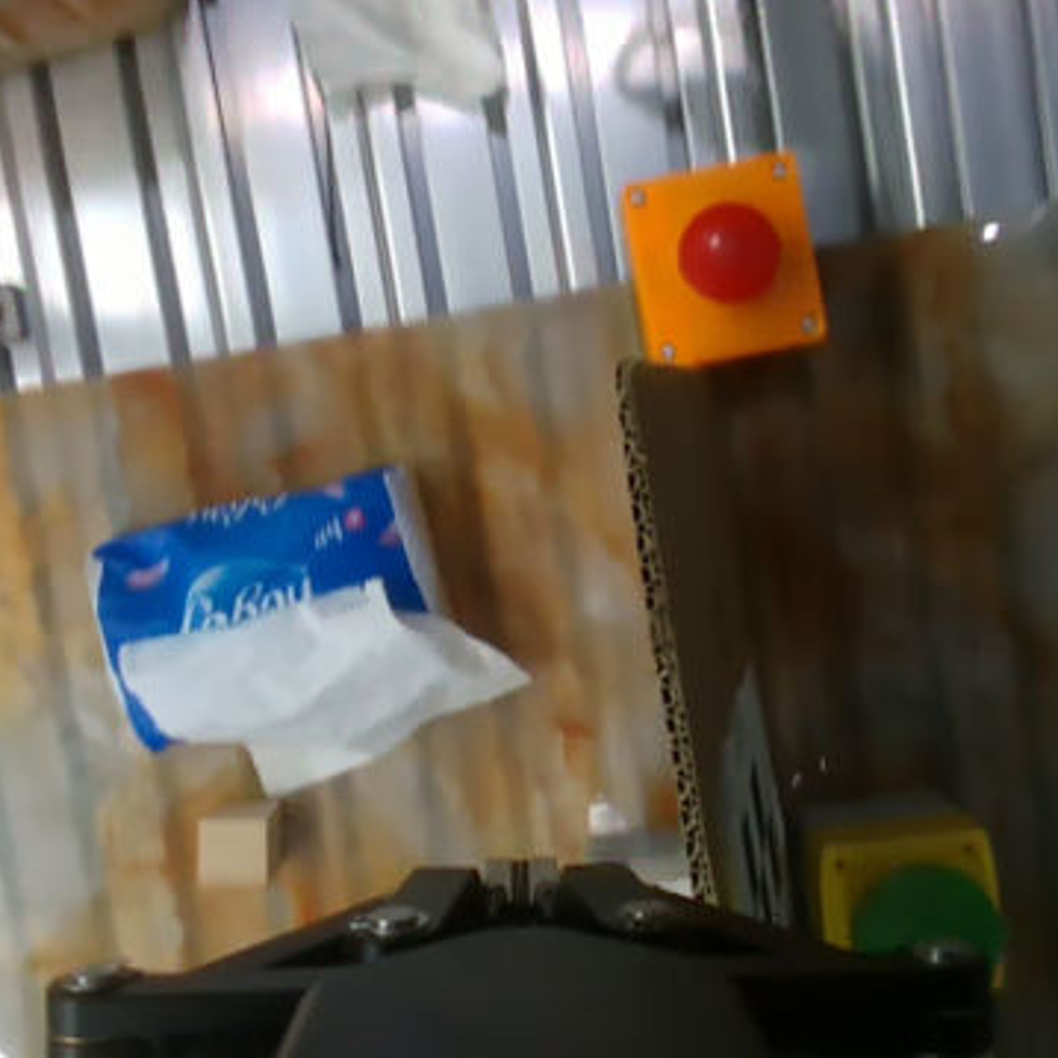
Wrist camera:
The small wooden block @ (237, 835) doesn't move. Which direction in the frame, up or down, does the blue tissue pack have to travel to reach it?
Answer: down
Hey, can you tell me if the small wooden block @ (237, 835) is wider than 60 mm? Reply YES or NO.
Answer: NO
